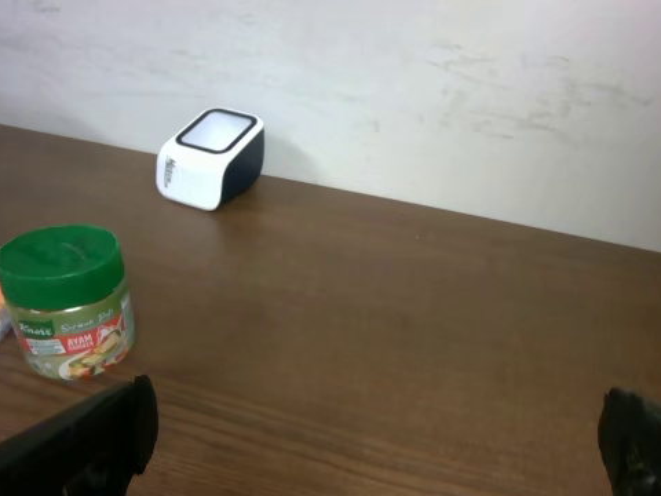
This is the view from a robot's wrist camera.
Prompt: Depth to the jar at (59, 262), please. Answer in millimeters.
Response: 267

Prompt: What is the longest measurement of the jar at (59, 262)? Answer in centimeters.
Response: 9.9

